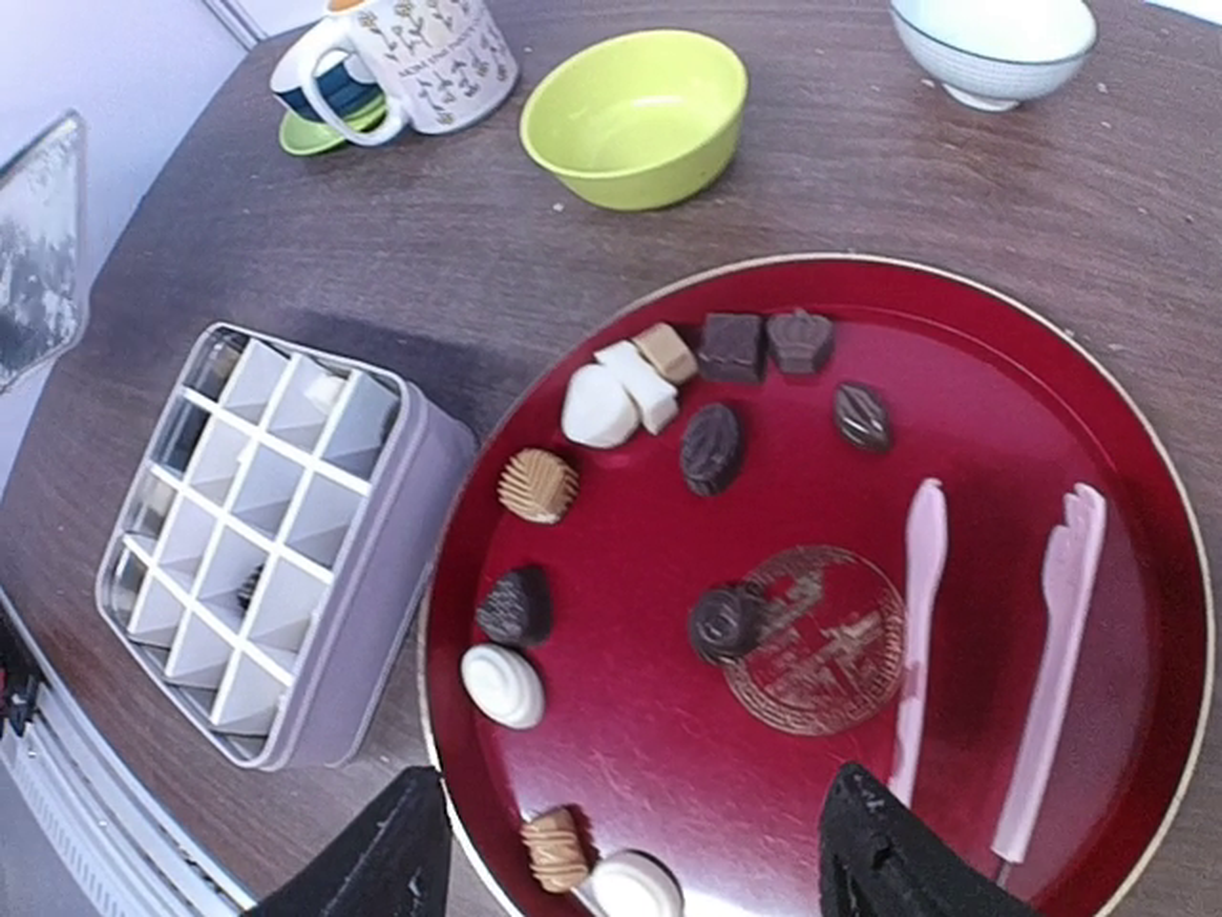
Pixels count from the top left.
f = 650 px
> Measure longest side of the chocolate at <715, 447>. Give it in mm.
35 mm
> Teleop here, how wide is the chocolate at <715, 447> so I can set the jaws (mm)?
24 mm
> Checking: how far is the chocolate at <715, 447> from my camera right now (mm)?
244 mm
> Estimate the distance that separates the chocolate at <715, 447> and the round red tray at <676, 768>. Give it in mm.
122 mm
